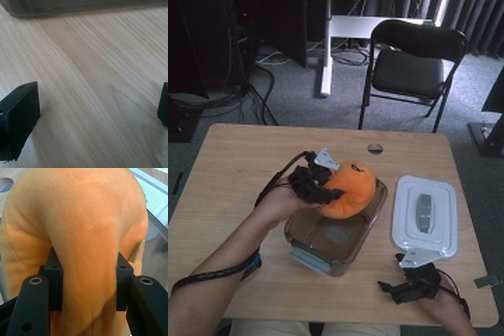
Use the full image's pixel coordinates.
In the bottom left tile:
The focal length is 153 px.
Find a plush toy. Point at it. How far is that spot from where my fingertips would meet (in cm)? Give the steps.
Where the fingertips would meet: pixel (80, 262), depth ≈ 11.4 cm
Plush toy: pixel (77, 234), depth ≈ 7.5 cm
Forward = object depth - fingertip depth = 7.5 - 11.4 = -3.9 cm
Right of the fingertips ≈ -0.5 cm
Down from the fingertips ≈ -1.6 cm
Straight-line distance = sqrt(forward^2 + right^2 + down^2) = sqrt((-3.9)^2 + (-0.5)^2 + (-1.6)^2) = 4.2 cm
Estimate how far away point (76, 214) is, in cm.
7.4
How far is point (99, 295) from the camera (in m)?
0.08
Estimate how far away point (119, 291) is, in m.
0.08
